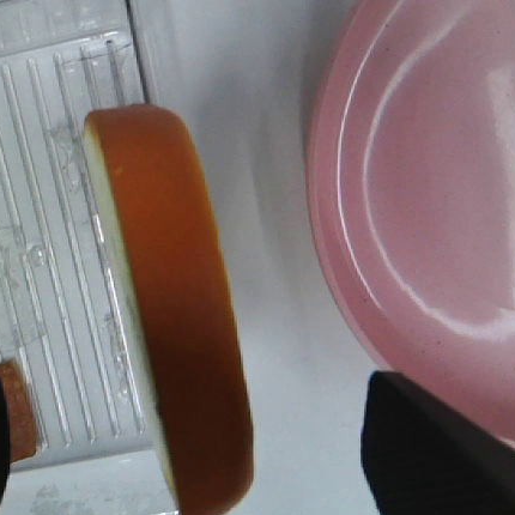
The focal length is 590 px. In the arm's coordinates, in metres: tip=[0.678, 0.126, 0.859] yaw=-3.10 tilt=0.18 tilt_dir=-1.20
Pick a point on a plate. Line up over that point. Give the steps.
Plate: at (440, 149)
Spot straight below the gripper: (182, 416)
Offset right in the picture ≈ 0.092 m
Offset up in the picture ≈ 0.054 m
Picture right, in the arm's axes = (cos(yaw), sin(yaw)) = (cos(-3.10), sin(-3.10)) = (-0.999, -0.042)
Picture up, in the arm's axes = (-sin(yaw), cos(yaw)) = (0.042, -0.999)
Move = offset right × picture right + offset up × picture up = 0.092 × (-0.999, -0.042) + 0.054 × (0.042, -0.999) = (-0.090, -0.058) m
Goal = tip + move = (0.678, 0.126) + (-0.090, -0.058) = (0.588, 0.068) m
Length of the move = √((-0.090)² + (-0.058)²) = 0.107 m
Lined up already (within 0.02 m)? 0.107 ≥ 0.02, so no
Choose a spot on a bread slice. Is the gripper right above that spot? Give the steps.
Bread slice: at (150, 188)
Spot straight below the gripper: (182, 416)
Offset right in the picture ≈ -0.007 m
Offset up in the picture ≈ 0.046 m
Picture right, in the arm's axes = (cos(yaw), sin(yaw)) = (cos(-3.10), sin(-3.10)) = (-0.999, -0.042)
Picture up, in the arm's axes = (-sin(yaw), cos(yaw)) = (0.042, -0.999)
Move = offset right × picture right + offset up × picture up = -0.007 × (-0.999, -0.042) + 0.046 × (0.042, -0.999) = (0.009, -0.046) m
Goal = tip + move = (0.678, 0.126) + (0.009, -0.046) = (0.687, 0.080) m
Length of the move = √(0.009² + (-0.046)²) = 0.047 m
Lined up (within 0.02 m)? 0.047 ≥ 0.02, so no
